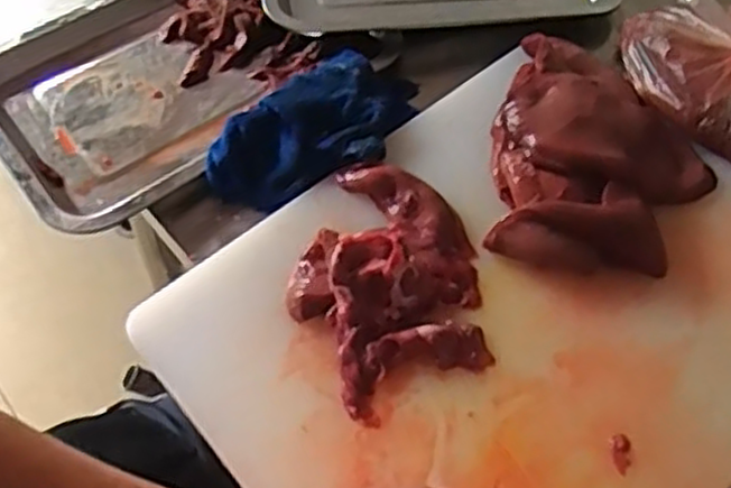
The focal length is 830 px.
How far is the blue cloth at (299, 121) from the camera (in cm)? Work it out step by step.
Edge pixels: (208, 184), (411, 83)
Real size ≈ 16.6 cm
Size in pixels = sqrt((411 - 208)^2 + (184 - 83)^2) = 227 px
Distance from the camera = focal length * real size / size in pixels = 830 * 16.6 / 227 = 60.7 cm
